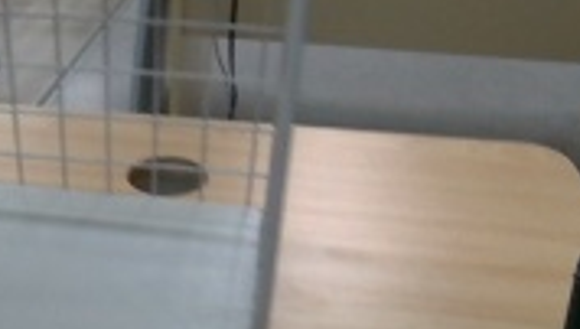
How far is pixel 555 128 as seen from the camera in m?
1.982

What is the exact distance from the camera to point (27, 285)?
1.019ft

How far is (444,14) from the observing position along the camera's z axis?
1573 millimetres

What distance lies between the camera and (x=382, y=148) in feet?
1.613

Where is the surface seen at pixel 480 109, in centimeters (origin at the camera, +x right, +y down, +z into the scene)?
(49.3, -14.2, 206.1)

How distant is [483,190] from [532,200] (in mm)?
27

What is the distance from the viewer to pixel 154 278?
326 mm

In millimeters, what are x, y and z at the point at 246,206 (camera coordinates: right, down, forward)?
(-25, 23, 389)

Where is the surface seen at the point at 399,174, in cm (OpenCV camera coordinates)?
(6.4, 0.7, 46.1)

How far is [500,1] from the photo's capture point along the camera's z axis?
5.106 feet

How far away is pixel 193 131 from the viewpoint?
1.583ft

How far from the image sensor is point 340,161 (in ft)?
1.538

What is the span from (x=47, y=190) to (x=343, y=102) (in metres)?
1.676

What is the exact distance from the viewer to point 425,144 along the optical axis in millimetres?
499

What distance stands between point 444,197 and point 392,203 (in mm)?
33

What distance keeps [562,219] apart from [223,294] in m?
0.211

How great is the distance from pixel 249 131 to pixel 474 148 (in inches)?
5.79
